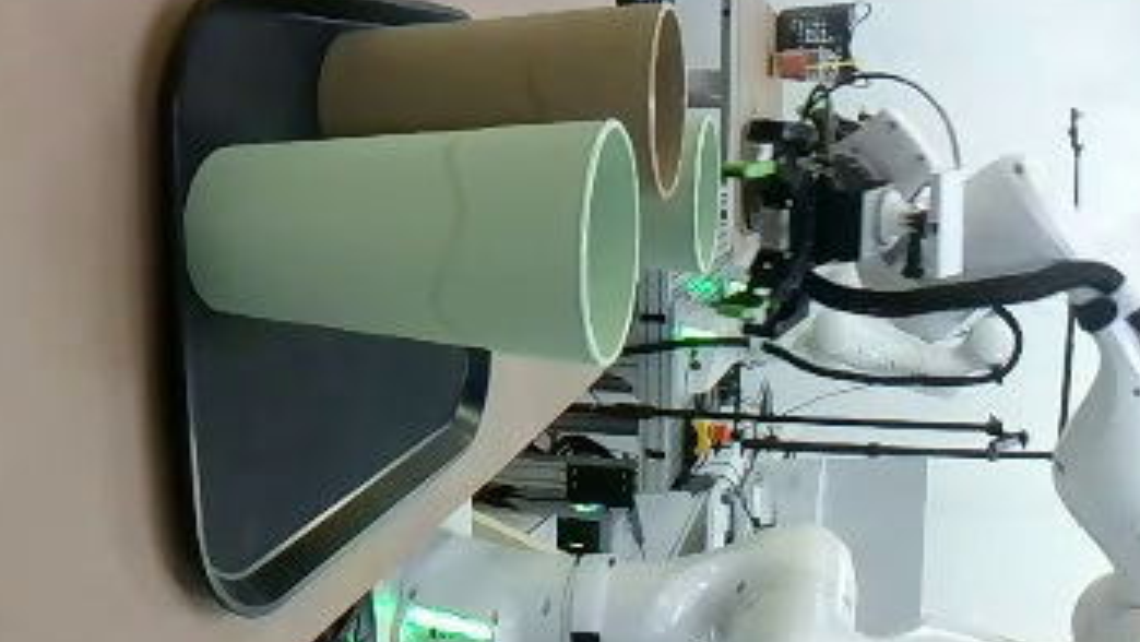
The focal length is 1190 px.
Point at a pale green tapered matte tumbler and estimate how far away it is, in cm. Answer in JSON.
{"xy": [470, 234], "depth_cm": 37.1}
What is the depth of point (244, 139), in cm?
45.4
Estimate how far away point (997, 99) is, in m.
3.213
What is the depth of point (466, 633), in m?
0.956
